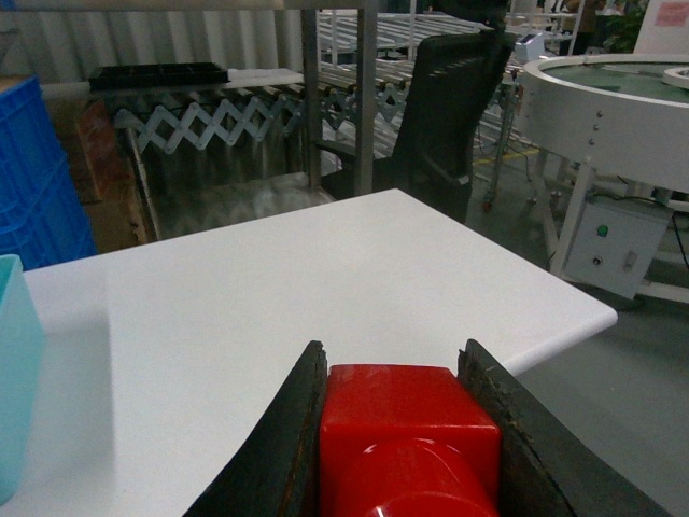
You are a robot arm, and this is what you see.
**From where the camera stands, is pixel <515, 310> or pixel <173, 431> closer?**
pixel <173, 431>

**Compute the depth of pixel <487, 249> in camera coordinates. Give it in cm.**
69.8

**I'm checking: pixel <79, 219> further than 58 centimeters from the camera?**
yes

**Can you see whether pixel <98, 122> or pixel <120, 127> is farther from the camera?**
pixel <120, 127>

